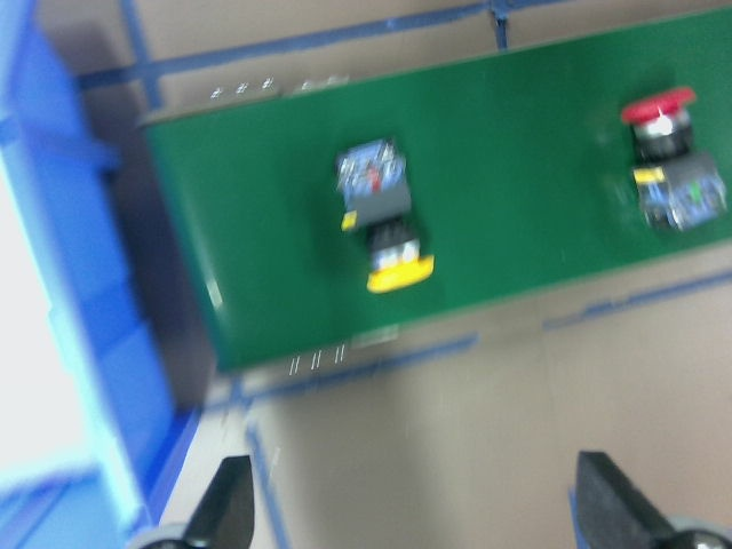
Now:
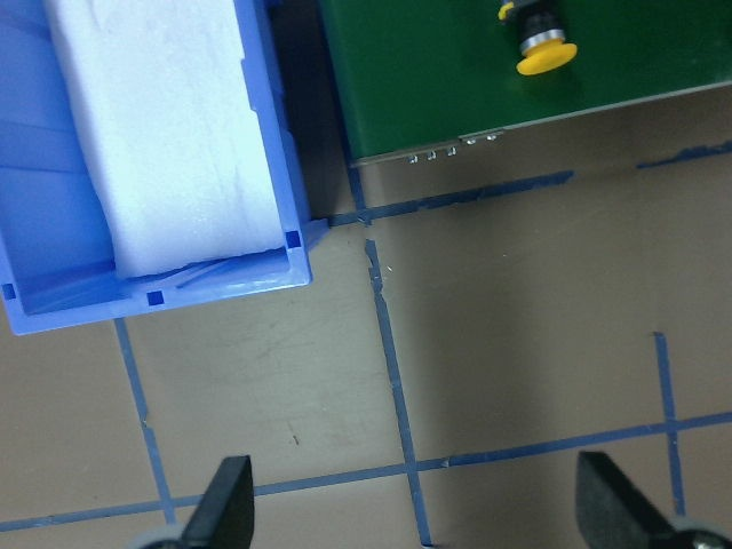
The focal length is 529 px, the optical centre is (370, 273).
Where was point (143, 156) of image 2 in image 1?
out of view
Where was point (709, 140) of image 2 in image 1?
[612, 295]
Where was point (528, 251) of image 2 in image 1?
[434, 423]
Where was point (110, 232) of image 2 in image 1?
out of view
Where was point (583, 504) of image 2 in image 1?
on the gripper
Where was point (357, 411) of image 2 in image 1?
out of view
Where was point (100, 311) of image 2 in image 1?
out of view
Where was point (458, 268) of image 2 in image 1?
[356, 448]
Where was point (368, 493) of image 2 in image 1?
out of view
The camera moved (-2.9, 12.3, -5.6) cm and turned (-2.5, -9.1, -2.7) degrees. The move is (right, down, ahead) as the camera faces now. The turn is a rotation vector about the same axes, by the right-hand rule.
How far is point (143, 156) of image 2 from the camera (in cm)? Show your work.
Same point in image 1: out of view, so can't triangulate
Depth ≈ 42.1 cm
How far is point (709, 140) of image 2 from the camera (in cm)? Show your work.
Same point in image 1: (612, 295)
Lens distortion: small
With the camera's turn undone = (612, 295) rotated by (2.5, 9.1, 2.7) degrees = (721, 287)
Disparity in y = 287 - 140 = 147 px
Pixels from centre = 287 - 273 = 14 px
Depth = (focal length × move down - pixels from centre × move ahead) / disparity = (529 × 12.3 - 14 × (-5.6)) / 147 = (6506.7 - (-78.4)) / 147 = 6585.1 / 147 = 44.8 cm
